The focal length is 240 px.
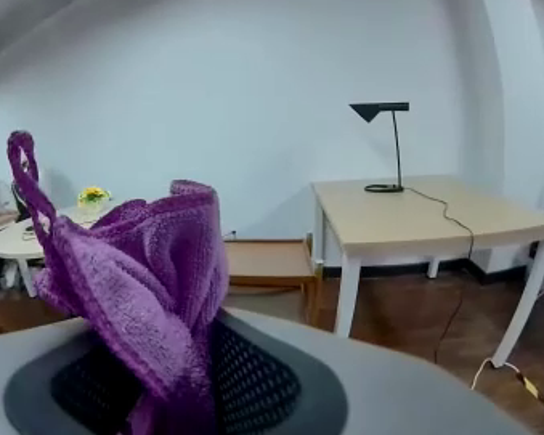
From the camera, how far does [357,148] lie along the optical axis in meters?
1.570

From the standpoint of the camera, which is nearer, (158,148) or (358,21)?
(358,21)

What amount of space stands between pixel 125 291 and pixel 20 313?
2.160 metres

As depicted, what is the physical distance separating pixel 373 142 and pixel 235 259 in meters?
1.213

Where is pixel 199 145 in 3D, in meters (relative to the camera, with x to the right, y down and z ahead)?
(-0.493, -0.514, 1.606)

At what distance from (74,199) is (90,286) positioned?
2.489 m

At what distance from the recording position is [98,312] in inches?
2.52

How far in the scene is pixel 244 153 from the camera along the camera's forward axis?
161.8cm

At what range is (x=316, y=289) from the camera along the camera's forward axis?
2.541ft

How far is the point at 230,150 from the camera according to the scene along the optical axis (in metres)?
1.613

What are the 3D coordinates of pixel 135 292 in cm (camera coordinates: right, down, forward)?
(-4.6, 2.8, 7.5)

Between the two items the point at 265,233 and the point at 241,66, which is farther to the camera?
the point at 265,233

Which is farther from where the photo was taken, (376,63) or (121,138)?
(121,138)

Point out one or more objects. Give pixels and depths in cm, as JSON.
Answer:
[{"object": "cloth", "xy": [146, 308], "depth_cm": 7.6}]

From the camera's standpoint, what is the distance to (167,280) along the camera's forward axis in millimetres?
88

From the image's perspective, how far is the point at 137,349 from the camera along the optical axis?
6.9 cm

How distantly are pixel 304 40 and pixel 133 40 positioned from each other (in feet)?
4.136

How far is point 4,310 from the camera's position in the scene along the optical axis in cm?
107.8
